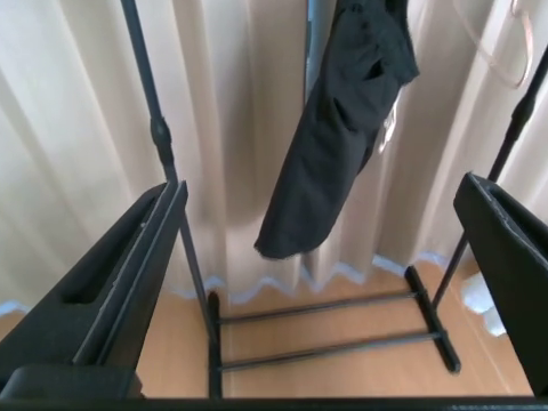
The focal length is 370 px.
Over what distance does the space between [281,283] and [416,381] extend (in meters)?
0.563

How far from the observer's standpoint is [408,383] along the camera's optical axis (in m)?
1.159

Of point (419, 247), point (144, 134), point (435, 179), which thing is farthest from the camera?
point (419, 247)

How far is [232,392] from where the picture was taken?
1170 millimetres

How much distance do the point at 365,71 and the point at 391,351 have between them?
1027 millimetres

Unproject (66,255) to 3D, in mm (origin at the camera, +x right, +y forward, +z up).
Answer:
(-666, 1238, -160)

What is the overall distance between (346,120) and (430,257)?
45.86 inches

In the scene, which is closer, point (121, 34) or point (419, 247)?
point (121, 34)

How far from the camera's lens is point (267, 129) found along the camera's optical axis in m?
0.987

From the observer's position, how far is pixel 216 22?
2.550ft

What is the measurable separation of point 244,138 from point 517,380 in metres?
1.134

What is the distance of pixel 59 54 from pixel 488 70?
3.400 ft

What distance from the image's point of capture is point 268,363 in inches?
48.36

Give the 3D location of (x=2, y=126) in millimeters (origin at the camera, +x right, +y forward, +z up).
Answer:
(-634, 904, 186)

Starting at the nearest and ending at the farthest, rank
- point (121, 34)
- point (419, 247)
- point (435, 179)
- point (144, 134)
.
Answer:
1. point (121, 34)
2. point (144, 134)
3. point (435, 179)
4. point (419, 247)

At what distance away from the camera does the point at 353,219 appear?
4.136 ft

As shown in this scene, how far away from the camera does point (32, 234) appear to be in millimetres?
1157

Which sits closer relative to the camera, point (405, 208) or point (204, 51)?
point (204, 51)

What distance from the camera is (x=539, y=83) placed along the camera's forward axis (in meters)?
0.699

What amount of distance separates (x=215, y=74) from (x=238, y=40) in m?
0.088

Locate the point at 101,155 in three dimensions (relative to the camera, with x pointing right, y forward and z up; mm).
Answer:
(-438, 974, 127)

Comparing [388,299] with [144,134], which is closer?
[144,134]

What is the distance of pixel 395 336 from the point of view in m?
1.276
